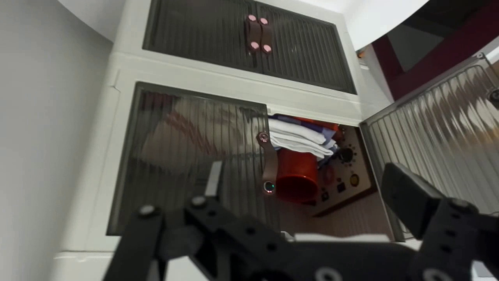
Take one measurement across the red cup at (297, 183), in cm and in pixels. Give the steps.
Actual size ≈ 9.9 cm
Endpoints: (296, 202), (299, 152)
Apparent size = √((299 - 296)² + (202 - 152)²) = 50 px
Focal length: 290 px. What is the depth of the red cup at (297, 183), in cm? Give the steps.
Depth = focal length · actual size / apparent size = 290 · 9.9 / 50 = 57.4 cm
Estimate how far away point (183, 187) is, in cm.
33.1
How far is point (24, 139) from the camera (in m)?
0.52
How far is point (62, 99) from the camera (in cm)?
57.9
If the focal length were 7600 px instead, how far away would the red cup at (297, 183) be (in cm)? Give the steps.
Depth = focal length · actual size / apparent size = 7600 · 9.9 / 50 = 1504.8 cm
